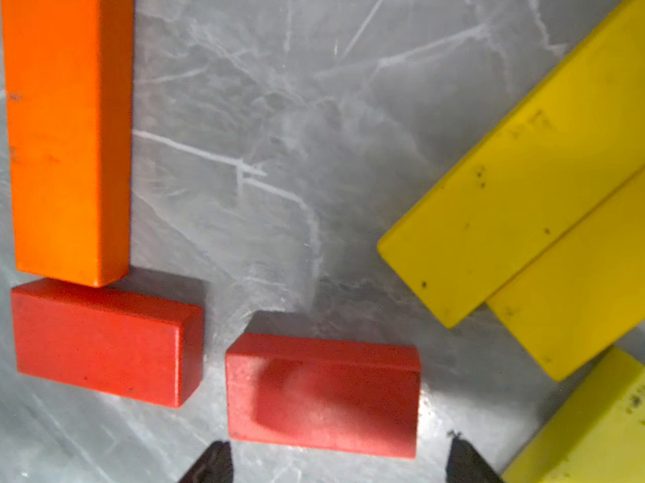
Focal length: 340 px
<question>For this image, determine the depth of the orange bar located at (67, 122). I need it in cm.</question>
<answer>roughly 9.6 centimeters</answer>
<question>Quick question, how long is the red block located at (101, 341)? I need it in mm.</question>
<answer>roughly 62 millimeters</answer>
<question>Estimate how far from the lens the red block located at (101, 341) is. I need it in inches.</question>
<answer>roughly 4.3 inches</answer>
